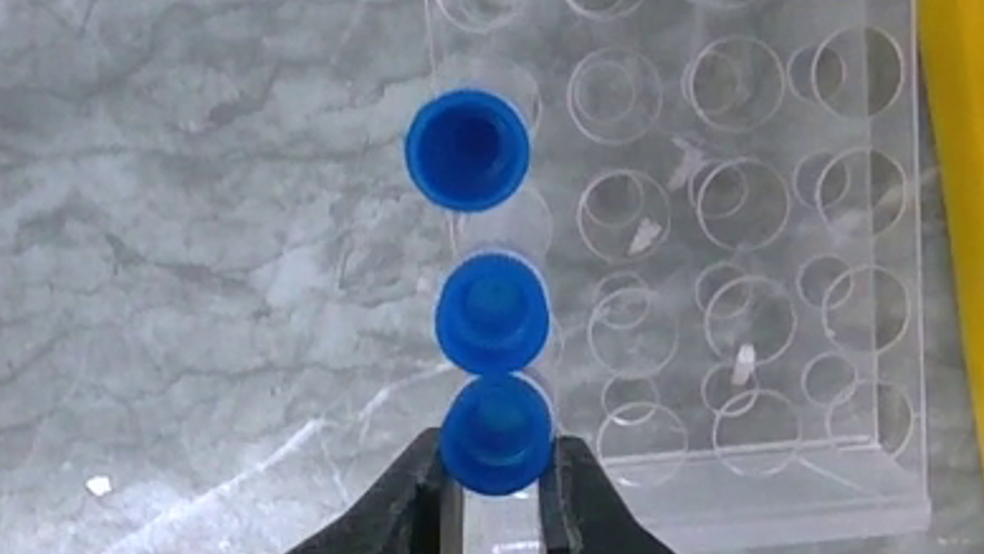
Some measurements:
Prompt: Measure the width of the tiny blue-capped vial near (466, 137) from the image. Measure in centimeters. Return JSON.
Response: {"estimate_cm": 1.3}

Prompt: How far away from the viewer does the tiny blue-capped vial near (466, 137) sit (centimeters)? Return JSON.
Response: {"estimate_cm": 11.7}

